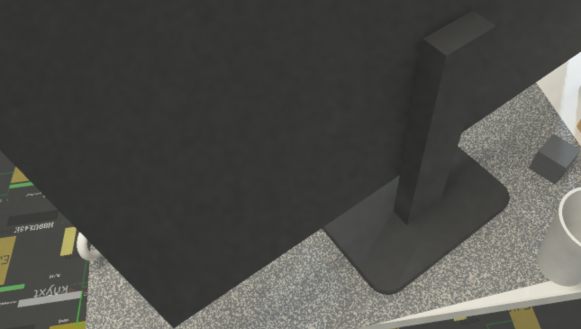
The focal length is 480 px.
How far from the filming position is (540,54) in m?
0.530

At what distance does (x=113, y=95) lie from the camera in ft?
0.788

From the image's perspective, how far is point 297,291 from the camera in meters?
0.546

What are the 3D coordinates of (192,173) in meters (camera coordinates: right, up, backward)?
(-0.063, -0.006, -0.314)

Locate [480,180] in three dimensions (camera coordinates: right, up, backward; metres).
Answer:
(0.244, -0.021, -0.596)

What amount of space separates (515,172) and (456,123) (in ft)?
0.711

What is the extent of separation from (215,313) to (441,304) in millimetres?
253

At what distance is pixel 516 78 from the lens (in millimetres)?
536

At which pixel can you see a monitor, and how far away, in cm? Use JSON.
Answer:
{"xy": [259, 91], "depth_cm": 29.9}

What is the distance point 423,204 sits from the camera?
55.3 cm

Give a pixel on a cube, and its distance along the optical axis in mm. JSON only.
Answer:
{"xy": [554, 159], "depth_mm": 571}

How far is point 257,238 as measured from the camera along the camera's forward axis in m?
0.426

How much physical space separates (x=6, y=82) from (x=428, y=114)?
12.36 inches

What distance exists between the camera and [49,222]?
1.688m

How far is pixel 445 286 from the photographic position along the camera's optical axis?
1.746 ft
